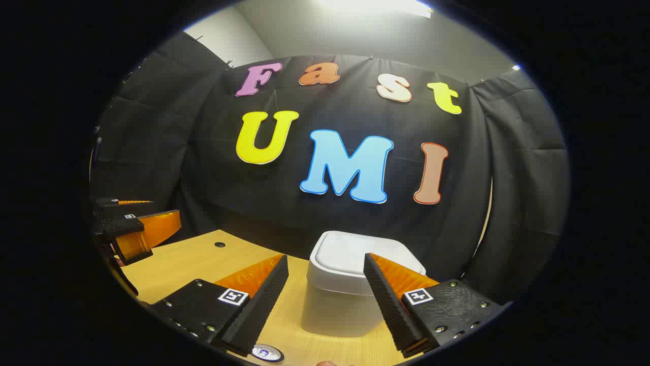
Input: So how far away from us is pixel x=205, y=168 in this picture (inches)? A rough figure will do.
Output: 27 in.
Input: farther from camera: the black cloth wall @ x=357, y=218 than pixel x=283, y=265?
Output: Yes.
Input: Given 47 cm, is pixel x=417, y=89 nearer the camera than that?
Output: No.
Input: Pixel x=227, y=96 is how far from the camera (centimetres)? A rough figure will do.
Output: 68 cm.
